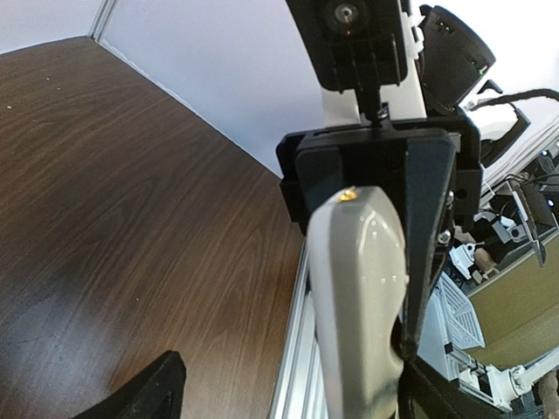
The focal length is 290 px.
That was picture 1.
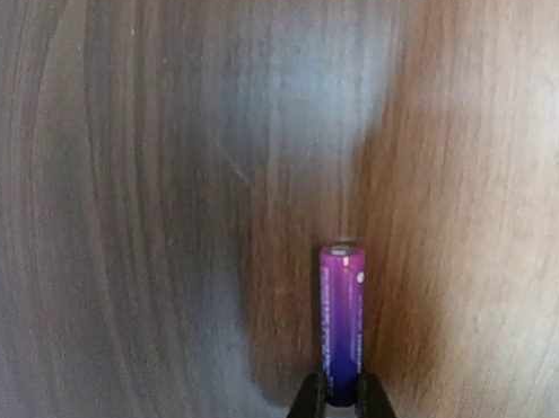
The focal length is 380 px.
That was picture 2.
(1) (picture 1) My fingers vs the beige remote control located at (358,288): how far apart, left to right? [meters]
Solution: right 0.015 metres
